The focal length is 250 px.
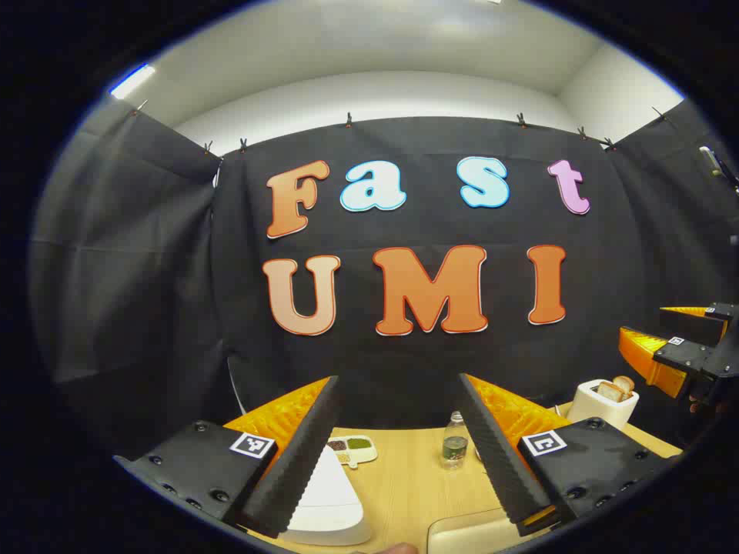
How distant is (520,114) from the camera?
706 millimetres

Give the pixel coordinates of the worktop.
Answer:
(410, 485)

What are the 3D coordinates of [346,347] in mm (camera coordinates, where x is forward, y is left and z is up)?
(770, 80, -260)

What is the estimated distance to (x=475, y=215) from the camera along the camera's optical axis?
2.275 feet

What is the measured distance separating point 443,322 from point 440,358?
13.5 centimetres

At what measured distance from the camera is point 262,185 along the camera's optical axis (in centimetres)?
93.6

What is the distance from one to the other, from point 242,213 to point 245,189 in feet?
0.436

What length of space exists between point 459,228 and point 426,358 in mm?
472

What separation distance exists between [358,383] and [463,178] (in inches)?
33.61

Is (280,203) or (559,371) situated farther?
(280,203)

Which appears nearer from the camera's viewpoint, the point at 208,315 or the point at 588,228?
the point at 588,228

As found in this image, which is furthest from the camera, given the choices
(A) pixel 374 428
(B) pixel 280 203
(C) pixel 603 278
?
(B) pixel 280 203

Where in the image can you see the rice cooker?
(329,492)

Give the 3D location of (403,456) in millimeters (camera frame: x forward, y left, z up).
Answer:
(497, -77, -557)

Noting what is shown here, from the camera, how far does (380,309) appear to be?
74.6 centimetres

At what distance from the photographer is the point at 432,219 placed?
0.728 metres

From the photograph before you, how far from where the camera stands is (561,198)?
0.591 metres

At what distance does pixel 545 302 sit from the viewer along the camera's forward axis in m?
0.574

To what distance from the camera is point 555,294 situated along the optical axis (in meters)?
0.563
